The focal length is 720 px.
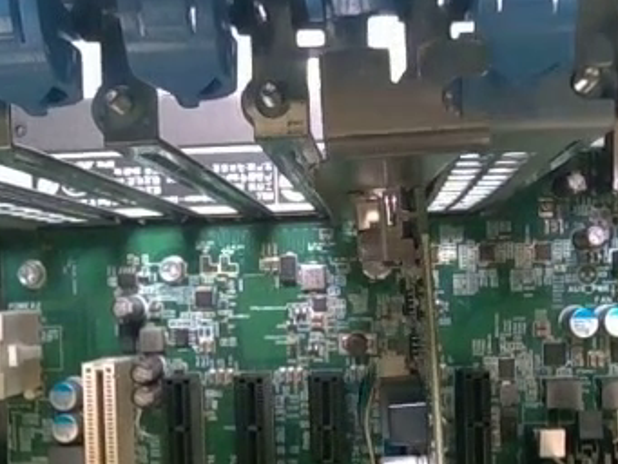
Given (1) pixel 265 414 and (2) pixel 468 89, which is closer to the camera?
(2) pixel 468 89

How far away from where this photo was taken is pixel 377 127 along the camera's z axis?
9.6 cm

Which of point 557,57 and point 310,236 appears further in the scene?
point 310,236

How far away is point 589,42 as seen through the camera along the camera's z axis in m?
0.09

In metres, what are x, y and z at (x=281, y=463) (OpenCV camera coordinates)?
(-0.008, 0.067, 0.201)

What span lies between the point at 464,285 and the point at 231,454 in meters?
0.08

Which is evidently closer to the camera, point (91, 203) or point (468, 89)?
point (468, 89)

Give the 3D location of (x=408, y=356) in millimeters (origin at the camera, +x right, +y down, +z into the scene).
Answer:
(28, 35, 198)

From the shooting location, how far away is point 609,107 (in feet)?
0.30

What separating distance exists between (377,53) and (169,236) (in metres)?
0.13

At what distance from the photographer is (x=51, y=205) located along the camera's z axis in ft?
0.55

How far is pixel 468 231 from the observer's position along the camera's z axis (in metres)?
0.20

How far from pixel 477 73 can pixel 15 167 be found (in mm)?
72

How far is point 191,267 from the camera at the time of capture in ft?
0.68

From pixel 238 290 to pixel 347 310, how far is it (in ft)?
0.10

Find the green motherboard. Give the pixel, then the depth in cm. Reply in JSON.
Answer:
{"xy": [562, 312], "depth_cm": 19.7}

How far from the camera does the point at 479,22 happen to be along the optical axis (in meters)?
0.08

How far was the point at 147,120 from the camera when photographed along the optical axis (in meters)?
0.10
